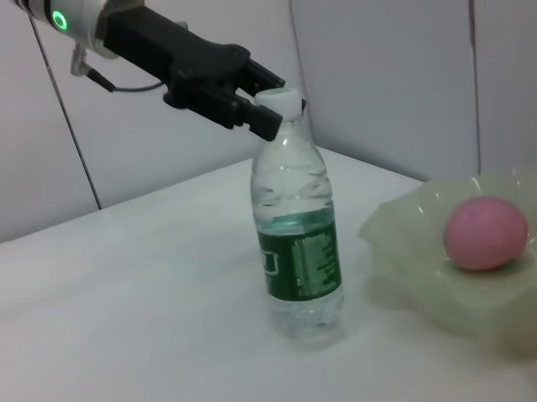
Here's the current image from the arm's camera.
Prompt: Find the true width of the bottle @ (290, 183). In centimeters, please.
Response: Just about 5.9 centimeters.

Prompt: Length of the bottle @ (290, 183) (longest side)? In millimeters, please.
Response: Around 201 millimeters long.

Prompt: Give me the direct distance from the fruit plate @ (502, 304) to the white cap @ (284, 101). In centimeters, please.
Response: About 19.6 centimeters.

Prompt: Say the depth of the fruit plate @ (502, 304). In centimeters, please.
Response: Roughly 37.2 centimeters from the viewpoint.

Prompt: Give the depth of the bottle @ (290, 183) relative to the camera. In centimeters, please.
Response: Depth: 41.5 centimeters.

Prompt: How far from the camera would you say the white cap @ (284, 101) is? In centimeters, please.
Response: 40.7 centimeters or so.

